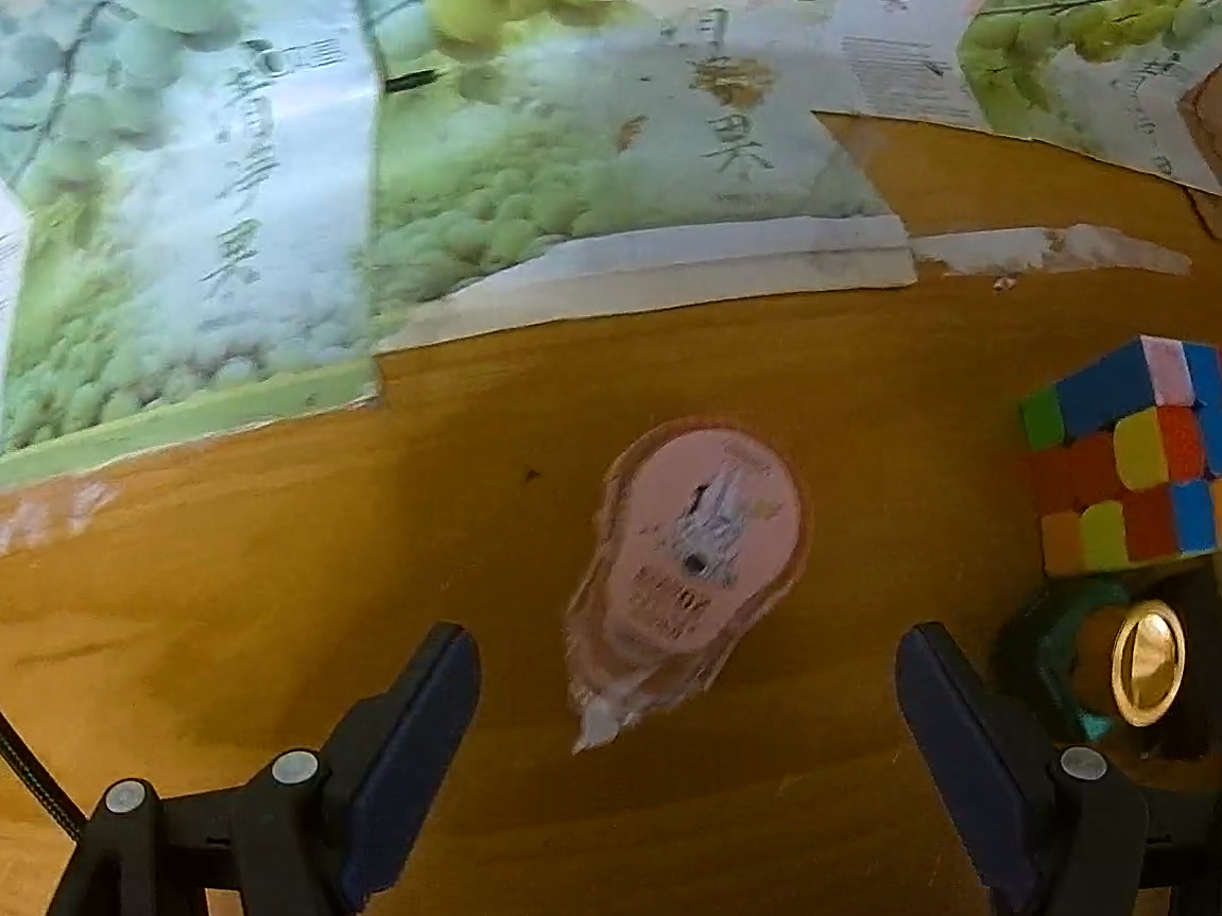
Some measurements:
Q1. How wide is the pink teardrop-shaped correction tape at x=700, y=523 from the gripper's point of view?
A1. 39mm.

